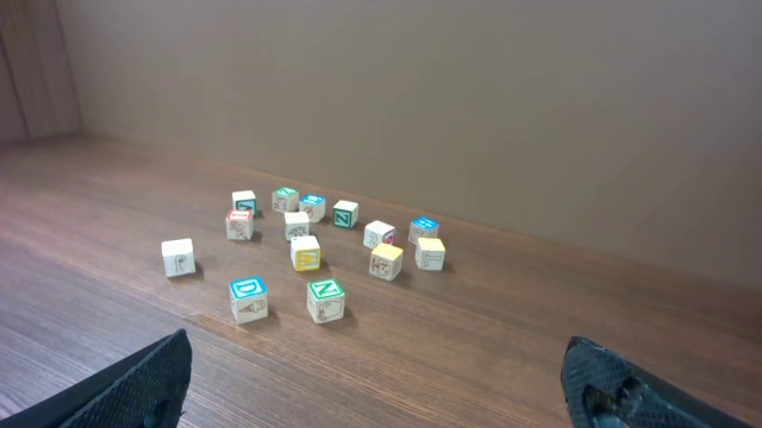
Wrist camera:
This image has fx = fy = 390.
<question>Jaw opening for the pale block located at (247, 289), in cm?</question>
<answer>3.2cm</answer>
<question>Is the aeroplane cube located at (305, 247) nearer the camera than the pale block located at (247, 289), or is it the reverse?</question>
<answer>the pale block</answer>
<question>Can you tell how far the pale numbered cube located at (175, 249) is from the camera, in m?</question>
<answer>0.425m</answer>
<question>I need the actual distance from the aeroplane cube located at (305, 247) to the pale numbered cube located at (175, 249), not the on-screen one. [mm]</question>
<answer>142mm</answer>
